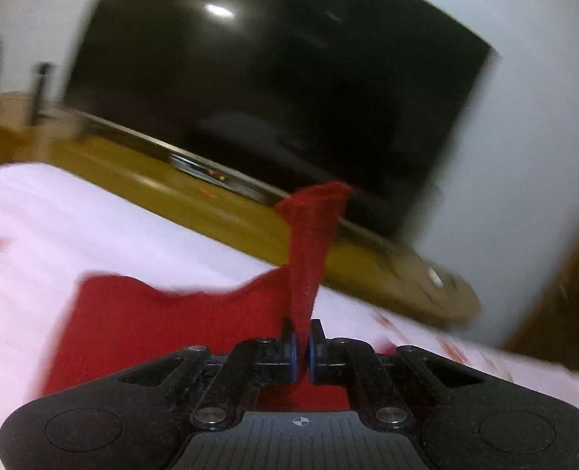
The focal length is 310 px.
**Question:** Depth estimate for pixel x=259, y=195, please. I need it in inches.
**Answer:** 33.8 in.

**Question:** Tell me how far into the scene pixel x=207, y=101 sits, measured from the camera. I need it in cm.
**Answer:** 75.6 cm.

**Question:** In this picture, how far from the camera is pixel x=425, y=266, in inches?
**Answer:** 40.7 in.

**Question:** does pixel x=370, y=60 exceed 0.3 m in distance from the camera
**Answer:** Yep.

